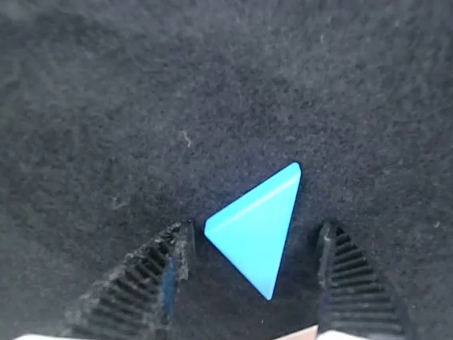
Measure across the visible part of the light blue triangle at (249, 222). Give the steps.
Actual size: about 2.6 cm
Edges: (213, 214), (287, 232)
Size in pixels = sqrt((287 - 213)^2 + (232 - 214)^2) = 76 px
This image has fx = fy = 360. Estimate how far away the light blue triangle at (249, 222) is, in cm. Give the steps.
Distance = focal length * actual size / size in pixels = 360 * 2.6 / 76 = 12.3 cm
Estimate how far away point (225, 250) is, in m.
0.125
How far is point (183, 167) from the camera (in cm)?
11.8
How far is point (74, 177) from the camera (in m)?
0.120
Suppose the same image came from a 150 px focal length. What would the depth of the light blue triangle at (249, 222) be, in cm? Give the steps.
Distance = focal length * actual size / size in pixels = 150 * 2.6 / 76 = 5.1 cm
